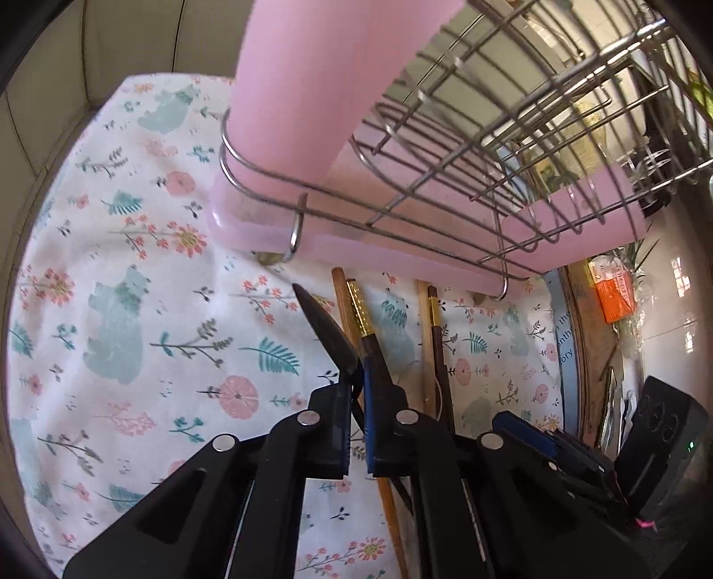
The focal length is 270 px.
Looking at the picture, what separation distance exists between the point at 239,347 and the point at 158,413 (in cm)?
5.9

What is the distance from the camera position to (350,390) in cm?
10.1

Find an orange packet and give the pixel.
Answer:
(617, 294)

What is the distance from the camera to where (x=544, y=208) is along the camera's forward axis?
0.543 feet

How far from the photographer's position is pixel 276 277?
0.154 m

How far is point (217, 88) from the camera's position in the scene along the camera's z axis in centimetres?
16.3

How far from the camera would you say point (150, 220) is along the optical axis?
0.403ft

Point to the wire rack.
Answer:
(468, 178)

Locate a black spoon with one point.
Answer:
(328,332)

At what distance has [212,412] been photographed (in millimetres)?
117

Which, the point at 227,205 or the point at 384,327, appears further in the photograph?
the point at 384,327

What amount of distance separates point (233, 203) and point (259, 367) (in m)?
0.085

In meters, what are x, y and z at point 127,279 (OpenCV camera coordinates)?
(-0.125, -0.008, 0.111)

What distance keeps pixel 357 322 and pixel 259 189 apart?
92 millimetres

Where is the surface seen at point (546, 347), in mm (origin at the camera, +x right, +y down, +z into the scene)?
(224, 63, 266)

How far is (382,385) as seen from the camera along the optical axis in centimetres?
9.9

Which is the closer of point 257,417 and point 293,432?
point 293,432

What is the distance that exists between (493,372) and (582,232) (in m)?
0.144

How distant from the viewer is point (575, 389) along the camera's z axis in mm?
298

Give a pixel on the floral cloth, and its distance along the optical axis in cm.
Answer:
(134,312), 10.9 cm

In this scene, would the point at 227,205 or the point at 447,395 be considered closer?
the point at 227,205
